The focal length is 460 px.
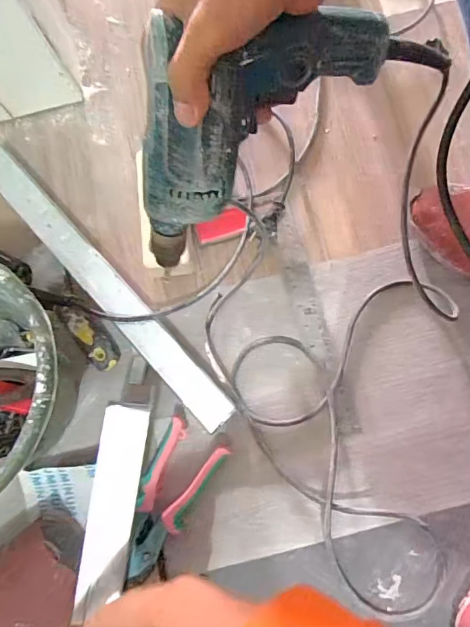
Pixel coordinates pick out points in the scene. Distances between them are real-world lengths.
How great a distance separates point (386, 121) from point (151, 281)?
367mm

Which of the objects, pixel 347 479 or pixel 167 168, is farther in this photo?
pixel 347 479

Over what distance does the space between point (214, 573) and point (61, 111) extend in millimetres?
604

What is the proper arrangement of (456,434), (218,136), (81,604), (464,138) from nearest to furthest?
(218,136), (81,604), (456,434), (464,138)

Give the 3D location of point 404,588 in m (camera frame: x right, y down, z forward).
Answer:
(0.178, 0.287, 0.473)

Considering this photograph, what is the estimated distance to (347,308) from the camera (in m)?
0.545

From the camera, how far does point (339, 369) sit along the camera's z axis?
529 millimetres

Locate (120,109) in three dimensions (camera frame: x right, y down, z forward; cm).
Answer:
(-15.4, -27.7, 62.8)

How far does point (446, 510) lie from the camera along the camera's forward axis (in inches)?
19.07

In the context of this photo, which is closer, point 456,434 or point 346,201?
point 456,434

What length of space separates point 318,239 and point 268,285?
3.41 inches

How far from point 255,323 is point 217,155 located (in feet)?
0.822

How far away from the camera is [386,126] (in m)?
0.582

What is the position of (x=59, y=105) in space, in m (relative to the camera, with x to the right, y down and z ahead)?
(-0.234, -0.280, 0.630)

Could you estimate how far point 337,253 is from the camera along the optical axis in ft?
1.843

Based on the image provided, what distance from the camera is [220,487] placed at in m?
0.514

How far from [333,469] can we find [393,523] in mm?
88

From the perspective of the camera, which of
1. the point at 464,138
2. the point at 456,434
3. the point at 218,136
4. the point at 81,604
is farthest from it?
the point at 464,138

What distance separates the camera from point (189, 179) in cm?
35.0

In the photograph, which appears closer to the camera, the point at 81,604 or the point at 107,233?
the point at 81,604

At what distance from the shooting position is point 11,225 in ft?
1.960

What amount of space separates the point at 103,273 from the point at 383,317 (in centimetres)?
33.4

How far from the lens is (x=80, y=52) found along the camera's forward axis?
65.5cm
